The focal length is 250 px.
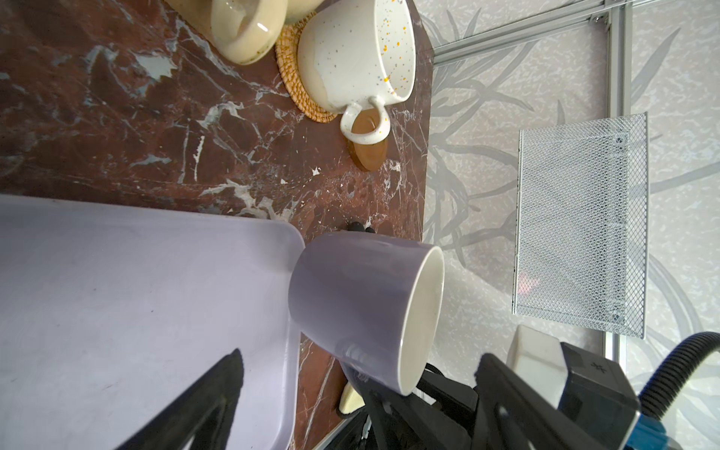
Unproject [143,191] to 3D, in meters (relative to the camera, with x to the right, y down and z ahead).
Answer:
(-0.136, -0.020, 0.160)

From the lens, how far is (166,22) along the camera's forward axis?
0.541 feet

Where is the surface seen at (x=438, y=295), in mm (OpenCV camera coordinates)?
(62, 52, 198)

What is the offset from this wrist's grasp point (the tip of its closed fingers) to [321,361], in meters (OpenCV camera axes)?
(-0.045, 0.109, 0.220)

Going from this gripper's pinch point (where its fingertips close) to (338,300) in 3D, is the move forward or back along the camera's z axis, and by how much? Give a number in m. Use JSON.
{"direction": "forward", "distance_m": 0.057}

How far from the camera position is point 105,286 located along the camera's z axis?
0.143 meters

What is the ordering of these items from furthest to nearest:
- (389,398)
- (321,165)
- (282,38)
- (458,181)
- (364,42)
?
(458,181) → (321,165) → (282,38) → (364,42) → (389,398)

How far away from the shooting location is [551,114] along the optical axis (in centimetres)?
57.9

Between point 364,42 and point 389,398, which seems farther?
point 364,42

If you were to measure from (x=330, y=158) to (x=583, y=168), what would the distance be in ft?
1.737

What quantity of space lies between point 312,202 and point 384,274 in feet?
0.557

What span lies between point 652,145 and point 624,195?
0.122m

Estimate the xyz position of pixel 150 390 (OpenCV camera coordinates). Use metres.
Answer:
(-0.135, 0.101, 0.163)

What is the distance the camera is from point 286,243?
25.1cm

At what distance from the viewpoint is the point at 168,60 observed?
0.167 metres

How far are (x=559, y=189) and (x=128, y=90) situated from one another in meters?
0.686

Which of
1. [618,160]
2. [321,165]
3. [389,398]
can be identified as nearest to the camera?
[389,398]

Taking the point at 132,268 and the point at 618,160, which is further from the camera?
the point at 618,160

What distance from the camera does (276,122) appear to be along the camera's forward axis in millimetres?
243

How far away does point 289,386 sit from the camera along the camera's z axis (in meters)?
0.260

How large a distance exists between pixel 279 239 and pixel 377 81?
161 millimetres

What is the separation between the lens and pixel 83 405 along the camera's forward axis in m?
0.138

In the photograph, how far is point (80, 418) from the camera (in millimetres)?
137

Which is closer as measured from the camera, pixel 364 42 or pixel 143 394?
pixel 143 394

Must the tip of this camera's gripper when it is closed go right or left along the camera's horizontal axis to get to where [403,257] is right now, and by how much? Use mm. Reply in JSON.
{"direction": "right", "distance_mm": 27}

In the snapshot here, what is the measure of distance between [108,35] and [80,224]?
101 millimetres

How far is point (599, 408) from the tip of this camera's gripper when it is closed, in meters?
0.110
